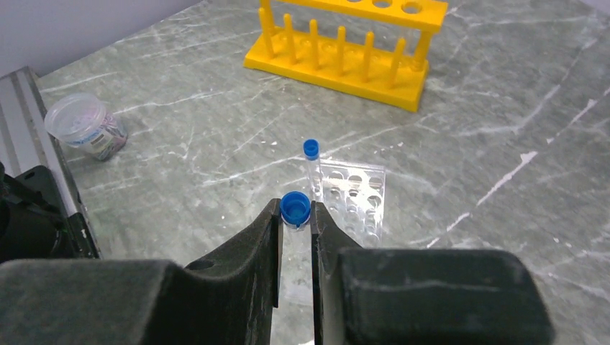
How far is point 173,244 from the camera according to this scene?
31.3 cm

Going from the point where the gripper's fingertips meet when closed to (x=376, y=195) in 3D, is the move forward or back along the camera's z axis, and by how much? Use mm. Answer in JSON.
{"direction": "forward", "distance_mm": 177}

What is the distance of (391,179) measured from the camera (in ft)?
1.09

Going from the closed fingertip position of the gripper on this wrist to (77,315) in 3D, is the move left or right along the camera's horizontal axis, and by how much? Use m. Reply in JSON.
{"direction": "left", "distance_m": 0.017}

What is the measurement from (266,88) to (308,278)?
245 millimetres

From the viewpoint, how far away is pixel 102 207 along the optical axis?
0.34 metres

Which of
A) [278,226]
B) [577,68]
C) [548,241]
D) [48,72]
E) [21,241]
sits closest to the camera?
[278,226]

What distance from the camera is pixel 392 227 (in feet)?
1.01

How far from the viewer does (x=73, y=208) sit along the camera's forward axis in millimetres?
337

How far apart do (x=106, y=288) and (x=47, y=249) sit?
351mm

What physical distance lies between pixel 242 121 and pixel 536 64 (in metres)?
0.39

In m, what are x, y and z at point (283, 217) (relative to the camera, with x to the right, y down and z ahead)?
(-0.012, 0.020, 0.134)

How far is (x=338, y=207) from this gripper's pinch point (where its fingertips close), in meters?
0.18

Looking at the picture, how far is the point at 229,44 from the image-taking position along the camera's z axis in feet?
1.49

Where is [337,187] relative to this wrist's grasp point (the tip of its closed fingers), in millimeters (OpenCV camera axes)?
(34, -1, 184)

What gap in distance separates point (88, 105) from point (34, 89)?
169 millimetres

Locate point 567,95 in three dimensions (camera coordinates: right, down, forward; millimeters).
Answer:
(310, -91, 373)

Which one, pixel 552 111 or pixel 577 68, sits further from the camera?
pixel 577 68

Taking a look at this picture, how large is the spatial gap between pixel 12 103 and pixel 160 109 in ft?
0.69

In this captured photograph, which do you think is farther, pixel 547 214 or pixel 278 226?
pixel 547 214

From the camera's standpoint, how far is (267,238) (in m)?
0.10

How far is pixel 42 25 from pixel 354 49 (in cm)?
42.7

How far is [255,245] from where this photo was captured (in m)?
0.09

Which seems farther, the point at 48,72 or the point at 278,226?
the point at 48,72

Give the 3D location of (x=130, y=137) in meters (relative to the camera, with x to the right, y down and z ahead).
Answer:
(-0.222, -0.041, 0.383)

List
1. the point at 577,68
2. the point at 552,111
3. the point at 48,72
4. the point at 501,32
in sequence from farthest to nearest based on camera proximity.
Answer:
the point at 48,72 > the point at 501,32 > the point at 577,68 > the point at 552,111

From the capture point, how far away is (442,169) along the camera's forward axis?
13.22 inches
